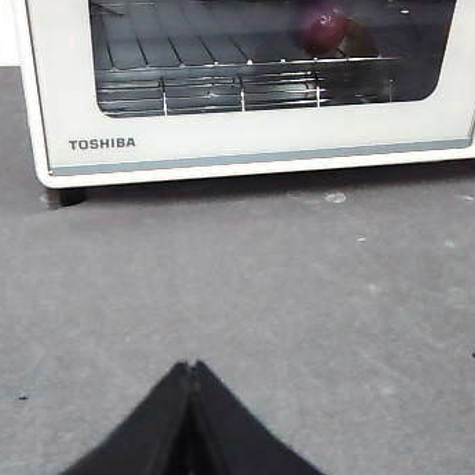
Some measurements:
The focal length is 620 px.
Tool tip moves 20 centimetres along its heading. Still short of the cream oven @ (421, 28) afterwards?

Yes.

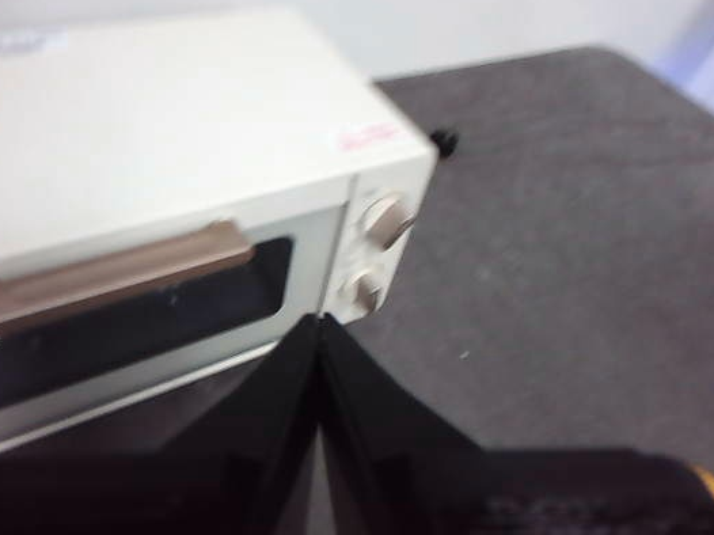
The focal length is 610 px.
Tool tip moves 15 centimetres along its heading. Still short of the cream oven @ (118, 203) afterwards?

Yes.

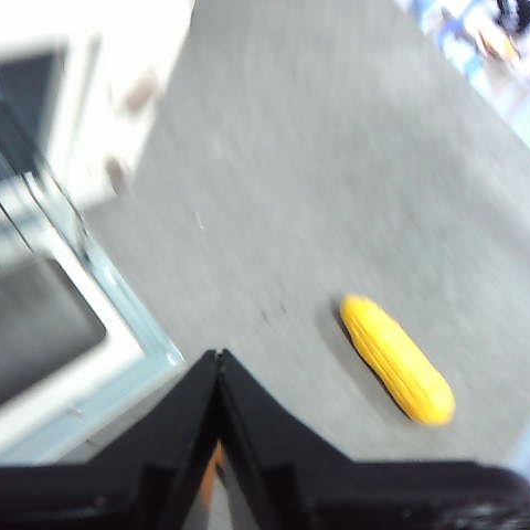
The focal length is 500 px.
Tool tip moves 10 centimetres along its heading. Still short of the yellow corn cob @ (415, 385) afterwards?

Yes.

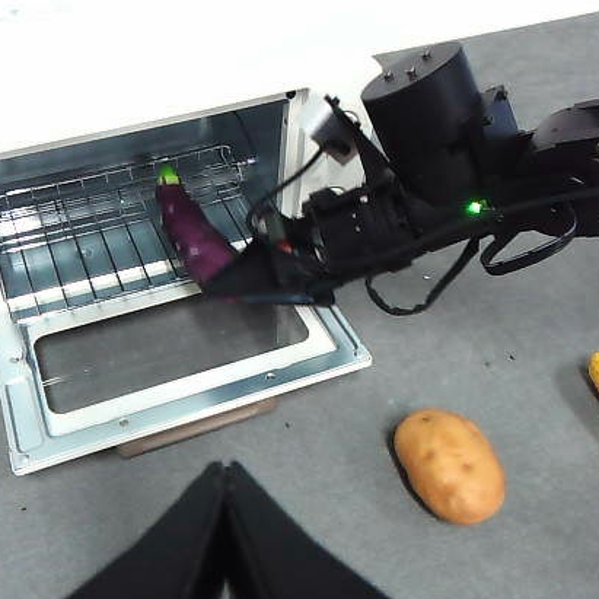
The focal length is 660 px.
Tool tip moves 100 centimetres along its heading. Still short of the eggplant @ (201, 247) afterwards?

No.

